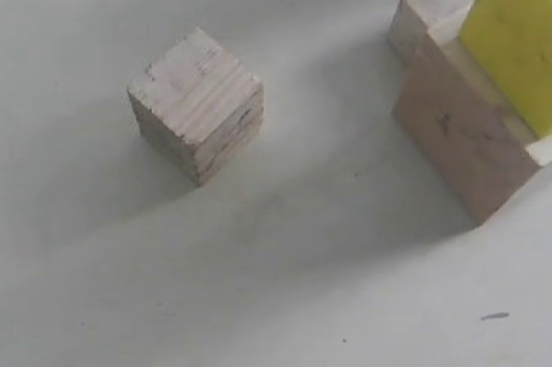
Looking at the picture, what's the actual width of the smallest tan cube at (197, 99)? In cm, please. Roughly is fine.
6 cm

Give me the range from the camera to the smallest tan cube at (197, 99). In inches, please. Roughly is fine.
14 in

